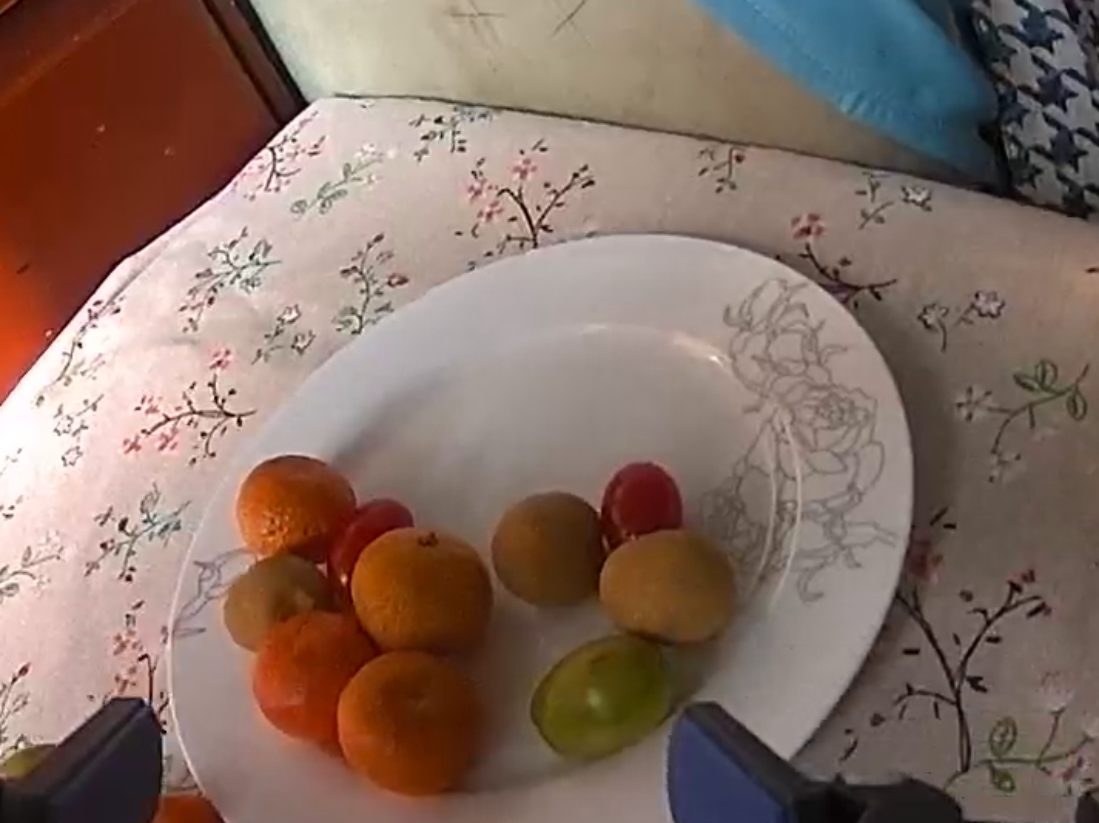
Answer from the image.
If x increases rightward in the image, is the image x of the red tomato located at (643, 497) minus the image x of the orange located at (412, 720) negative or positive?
Positive.

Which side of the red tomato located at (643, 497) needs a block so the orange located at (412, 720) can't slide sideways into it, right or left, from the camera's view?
Left.

